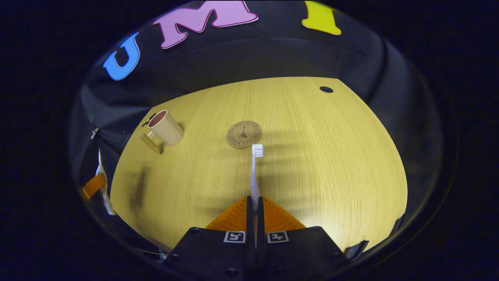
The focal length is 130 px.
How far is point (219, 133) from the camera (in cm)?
33.2
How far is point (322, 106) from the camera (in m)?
0.327
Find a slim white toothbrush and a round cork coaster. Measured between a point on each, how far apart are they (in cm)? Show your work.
Slim white toothbrush: at (257, 147), depth ≈ 18.4 cm
Round cork coaster: at (245, 131), depth ≈ 31.5 cm
Offset in the image plane ≈ 4.9 cm
Depth offset = 31.5 − 18.4 = 13.1 cm
Total distance = √(offset in the image plane² + depth offset²) = √(4.9² + 13.1²) = 14.0 cm
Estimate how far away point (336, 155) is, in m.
0.226
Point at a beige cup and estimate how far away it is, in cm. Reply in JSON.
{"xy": [163, 126], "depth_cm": 28.2}
